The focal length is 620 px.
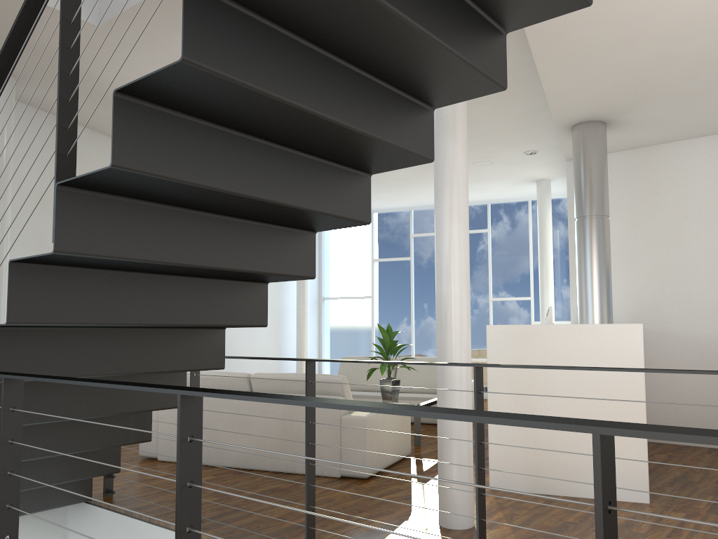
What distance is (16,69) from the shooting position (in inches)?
148

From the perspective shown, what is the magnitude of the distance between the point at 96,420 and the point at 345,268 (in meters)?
6.03

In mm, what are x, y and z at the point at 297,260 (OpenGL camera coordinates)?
(-210, 86, -2125)

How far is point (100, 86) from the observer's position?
13.2ft

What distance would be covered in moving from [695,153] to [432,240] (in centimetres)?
385

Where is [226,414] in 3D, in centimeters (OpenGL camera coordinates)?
(-80, -78, -376)

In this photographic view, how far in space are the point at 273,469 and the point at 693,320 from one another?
311 cm

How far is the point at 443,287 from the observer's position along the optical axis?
8.65 feet

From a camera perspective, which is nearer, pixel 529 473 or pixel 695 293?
pixel 529 473

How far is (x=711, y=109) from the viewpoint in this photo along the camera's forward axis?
392 cm

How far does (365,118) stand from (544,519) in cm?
194

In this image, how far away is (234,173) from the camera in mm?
1602

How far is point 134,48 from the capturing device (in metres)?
3.49

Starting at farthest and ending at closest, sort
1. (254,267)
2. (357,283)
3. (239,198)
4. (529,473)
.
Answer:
1. (357,283)
2. (529,473)
3. (254,267)
4. (239,198)

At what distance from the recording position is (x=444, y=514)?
2577 mm

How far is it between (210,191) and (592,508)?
230 cm

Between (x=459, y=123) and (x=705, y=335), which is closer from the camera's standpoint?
(x=459, y=123)

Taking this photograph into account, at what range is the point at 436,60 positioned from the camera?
158 cm

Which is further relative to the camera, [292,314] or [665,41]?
[292,314]

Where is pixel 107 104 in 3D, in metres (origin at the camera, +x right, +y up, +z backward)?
(-1.75, 1.27, -4.34)

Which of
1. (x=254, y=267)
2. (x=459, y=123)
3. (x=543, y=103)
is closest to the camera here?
(x=254, y=267)

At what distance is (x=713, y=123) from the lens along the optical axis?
4.17 metres

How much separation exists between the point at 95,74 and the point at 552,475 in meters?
3.52
